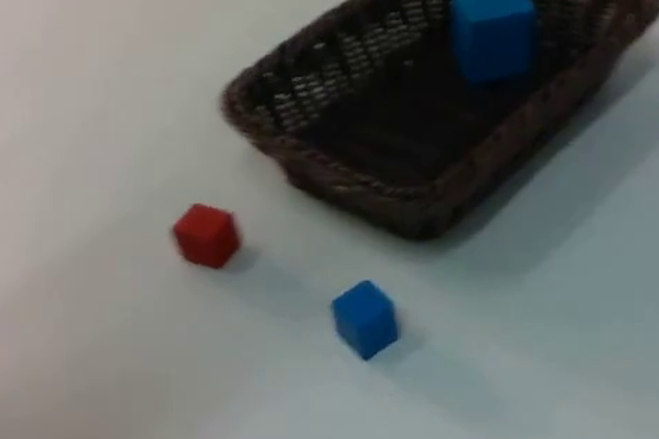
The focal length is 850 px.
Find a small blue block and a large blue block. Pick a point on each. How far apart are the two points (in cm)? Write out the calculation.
Small blue block: pixel (366, 316), depth ≈ 48.1 cm
Large blue block: pixel (494, 27), depth ≈ 60.9 cm
Offset across the image ≈ 22.3 cm
Depth offset = 60.9 − 48.1 = 12.8 cm
Total distance = √(offset across the image² + depth offset²) = √(22.3² + 12.8²) = 25.7 cm
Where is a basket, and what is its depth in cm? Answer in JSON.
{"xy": [395, 203], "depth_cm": 50.0}
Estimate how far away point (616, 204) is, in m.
0.57
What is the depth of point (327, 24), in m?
0.61
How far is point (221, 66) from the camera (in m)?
0.71
